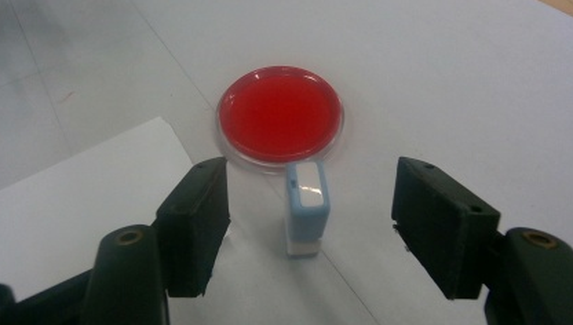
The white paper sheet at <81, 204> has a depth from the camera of 170mm.
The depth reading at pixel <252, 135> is 178mm.
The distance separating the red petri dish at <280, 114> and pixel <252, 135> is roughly 23mm.
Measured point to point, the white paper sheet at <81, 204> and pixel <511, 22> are 350mm apart.
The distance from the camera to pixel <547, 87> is 214mm.
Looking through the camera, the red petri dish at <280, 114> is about 186mm away.
